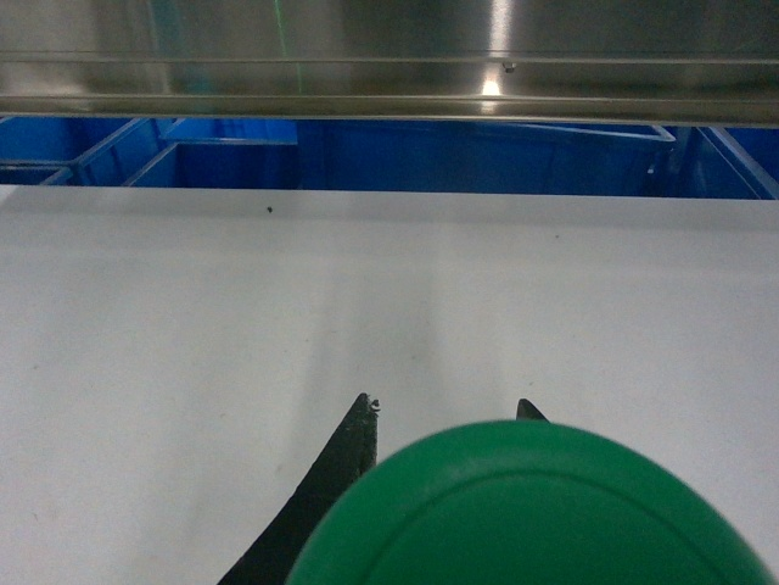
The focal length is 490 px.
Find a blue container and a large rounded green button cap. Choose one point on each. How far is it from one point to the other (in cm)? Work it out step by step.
Blue container: at (420, 163), depth ≈ 62.9 cm
Large rounded green button cap: at (491, 502), depth ≈ 6.0 cm
Offset across the image ≈ 20.7 cm
Depth offset = 62.9 - 6.0 = 56.9 cm
Straight-line distance = √(offset across the image² + depth offset²) = √(20.7² + 56.9²) = 60.5 cm
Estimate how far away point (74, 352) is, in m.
0.285
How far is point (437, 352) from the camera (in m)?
0.277
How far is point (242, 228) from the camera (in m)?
0.355
